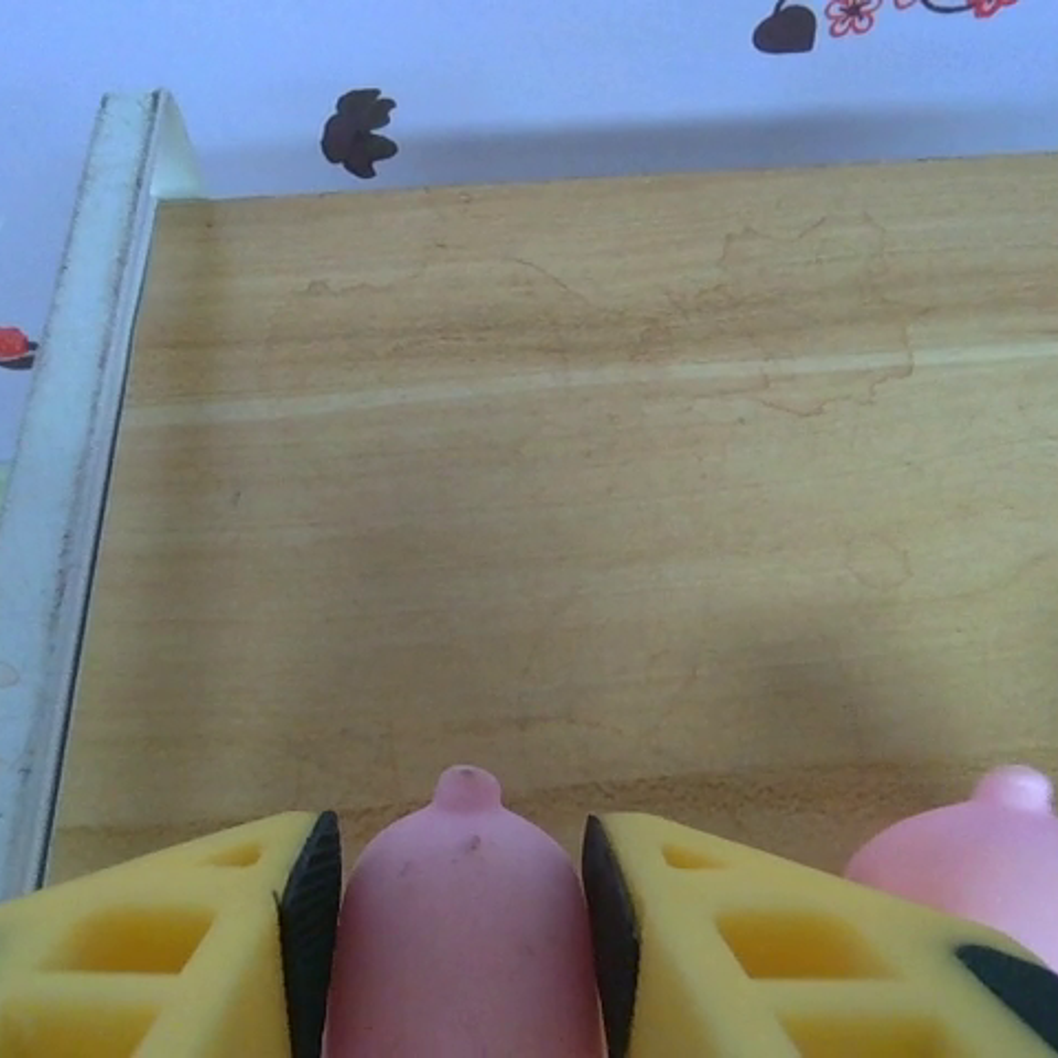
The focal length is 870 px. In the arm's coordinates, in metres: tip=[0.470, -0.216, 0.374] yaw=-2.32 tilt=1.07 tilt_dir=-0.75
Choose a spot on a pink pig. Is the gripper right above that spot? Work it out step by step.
Pink pig: pixel (461, 937)
Going straight down, the gripper lands at: (461, 799)
Error right in the image: about 0.000 m
Error up in the image: about -0.015 m
Image right, in the arm's axes = (cos(yaw), sin(yaw)) = (cos(-2.32), sin(-2.32)) = (-0.681, -0.732)
Image up, in the arm's axes = (-sin(yaw), cos(yaw)) = (0.732, -0.681)
Move = error right * image right + error up * image up = 0.000 * (-0.681, -0.732) + (-0.015) * (0.732, -0.681) = (-0.011, 0.010) m
Target = tip + move = (0.470, -0.216) + (-0.011, 0.010) = (0.459, -0.206) m
Distance to move = sqrt((-0.011)^2 + 0.010^2) = 0.015 m
Lined up (within 0.02 m)? 0.015 < 0.02, so yes
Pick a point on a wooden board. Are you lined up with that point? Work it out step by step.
Wooden board: pixel (629, 441)
Going straight down, the gripper lands at: (461, 799)
Error right in the image: about 0.027 m
Error up in the image: about 0.065 m
Image right, in the arm's axes = (cos(yaw), sin(yaw)) = (cos(-2.32), sin(-2.32)) = (-0.681, -0.732)
Image up, in the arm's axes = (-sin(yaw), cos(yaw)) = (0.732, -0.681)
Move = error right * image right + error up * image up = 0.027 * (-0.681, -0.732) + 0.065 * (0.732, -0.681) = (0.029, -0.064) m
Target = tip + move = (0.470, -0.216) + (0.029, -0.064) = (0.499, -0.280) m
Distance to move = sqrt(0.029^2 + (-0.064)^2) = 0.070 m
Lined up (within 0.02 m)? 0.070 >= 0.02, so no
